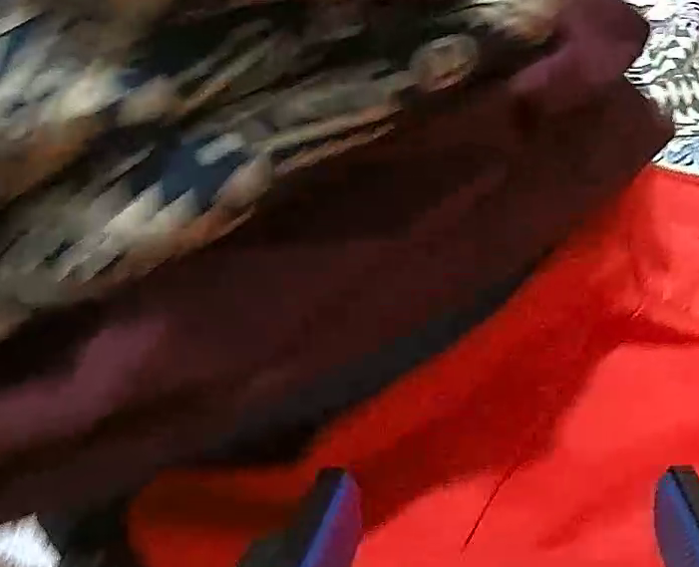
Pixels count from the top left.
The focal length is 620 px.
### Depth estimate for the surface at column 569, row 517, please.
0.197 metres

### Depth reading at the surface at column 611, row 535?
0.186 metres

### what depth is the surface at column 522, row 224 at
0.151 metres

### What's the depth to the surface at column 588, row 255?
0.190 metres

### which one is more distant the surface at column 597, row 239 or the surface at column 278, row 554
the surface at column 597, row 239

### Distance of the surface at column 600, row 246 from the lens?
0.192 metres

